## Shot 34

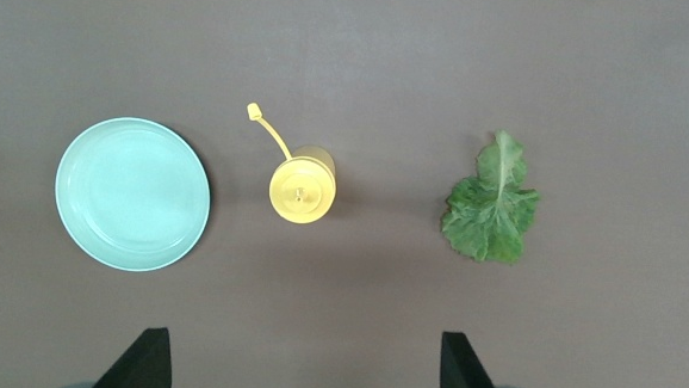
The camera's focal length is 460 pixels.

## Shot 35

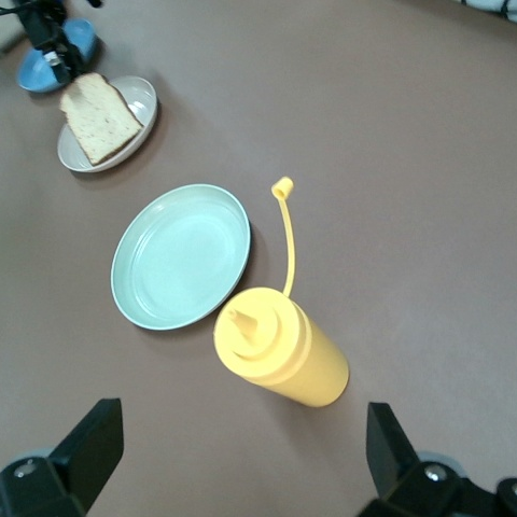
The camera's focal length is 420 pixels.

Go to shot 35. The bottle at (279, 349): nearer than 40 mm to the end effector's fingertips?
no
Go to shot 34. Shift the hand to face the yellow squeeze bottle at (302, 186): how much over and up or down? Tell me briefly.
You'd go 22 mm left and 18 mm up.
